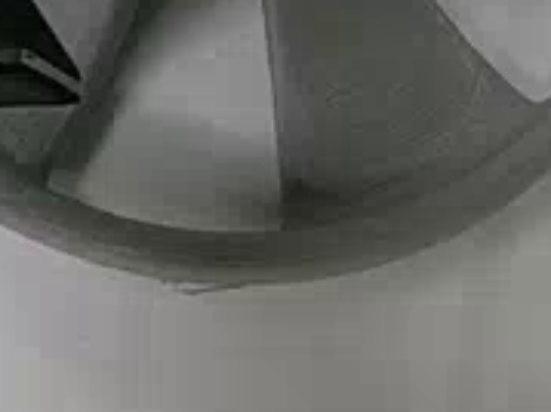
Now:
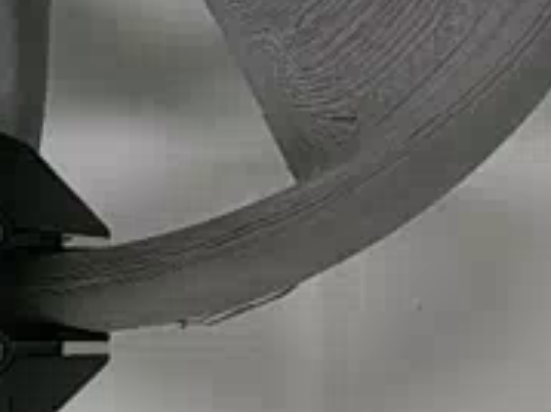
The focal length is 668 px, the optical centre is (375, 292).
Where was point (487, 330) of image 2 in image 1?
out of view
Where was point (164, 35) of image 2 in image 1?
out of view
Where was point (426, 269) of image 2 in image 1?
out of view
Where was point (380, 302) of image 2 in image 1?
out of view
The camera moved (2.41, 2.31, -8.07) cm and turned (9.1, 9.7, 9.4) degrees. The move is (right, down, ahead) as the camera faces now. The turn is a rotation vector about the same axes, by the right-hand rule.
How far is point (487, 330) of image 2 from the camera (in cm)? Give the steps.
Match in image 1: out of view, so can't triangulate
Depth ≈ 35.0 cm
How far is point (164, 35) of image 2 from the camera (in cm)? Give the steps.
Match in image 1: out of view, so can't triangulate
Depth ≈ 33.0 cm
